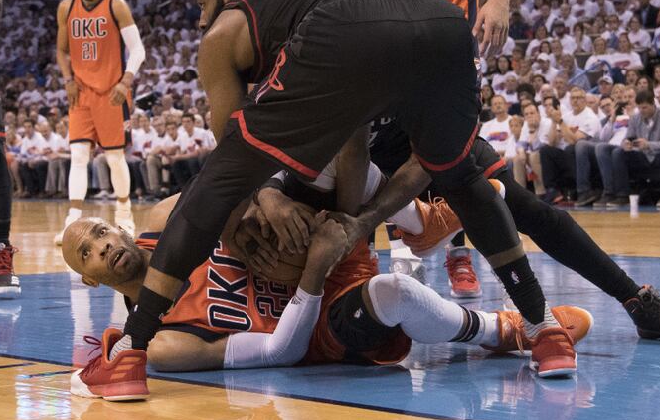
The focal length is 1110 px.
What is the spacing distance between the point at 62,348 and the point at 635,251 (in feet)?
12.8

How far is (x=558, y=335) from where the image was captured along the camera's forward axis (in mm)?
2933

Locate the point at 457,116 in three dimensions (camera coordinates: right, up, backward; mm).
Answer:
(313, 229, -2699)

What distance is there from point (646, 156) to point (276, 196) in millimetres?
8640

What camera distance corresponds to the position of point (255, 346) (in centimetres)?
310

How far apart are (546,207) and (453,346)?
53cm

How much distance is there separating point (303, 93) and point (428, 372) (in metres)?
0.92

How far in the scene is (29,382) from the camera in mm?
2925

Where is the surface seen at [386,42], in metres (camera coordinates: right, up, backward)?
(0.13, 0.39, -2.55)

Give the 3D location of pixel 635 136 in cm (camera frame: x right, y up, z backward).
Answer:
(305, 73, -1096)

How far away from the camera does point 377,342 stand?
10.00ft

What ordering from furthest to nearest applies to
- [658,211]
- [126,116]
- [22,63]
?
[22,63], [658,211], [126,116]

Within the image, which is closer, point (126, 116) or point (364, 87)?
point (364, 87)

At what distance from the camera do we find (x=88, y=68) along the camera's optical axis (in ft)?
26.1

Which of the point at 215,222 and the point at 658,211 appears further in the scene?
the point at 658,211

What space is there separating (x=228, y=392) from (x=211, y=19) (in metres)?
0.97

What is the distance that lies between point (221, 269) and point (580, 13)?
12029 millimetres

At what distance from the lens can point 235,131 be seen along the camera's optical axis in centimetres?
262

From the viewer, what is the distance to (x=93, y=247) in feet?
10.1

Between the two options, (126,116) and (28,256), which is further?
(126,116)

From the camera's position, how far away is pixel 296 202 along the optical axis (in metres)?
3.01

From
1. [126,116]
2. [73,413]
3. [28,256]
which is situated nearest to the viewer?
[73,413]

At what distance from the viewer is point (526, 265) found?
2899 millimetres
